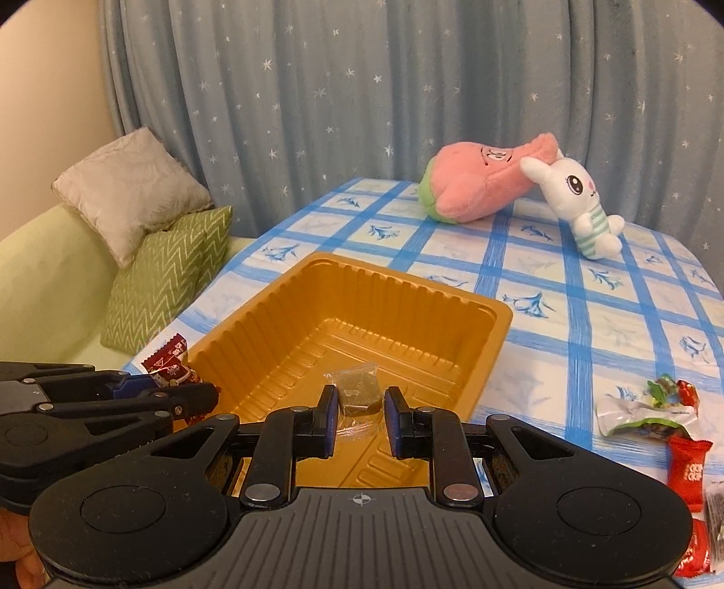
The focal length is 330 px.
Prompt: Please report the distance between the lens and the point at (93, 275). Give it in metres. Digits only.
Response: 0.856

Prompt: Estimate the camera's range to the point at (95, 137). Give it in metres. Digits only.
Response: 0.906

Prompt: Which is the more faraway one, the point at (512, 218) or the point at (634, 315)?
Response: point at (512, 218)

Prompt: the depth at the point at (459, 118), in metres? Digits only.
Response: 0.649

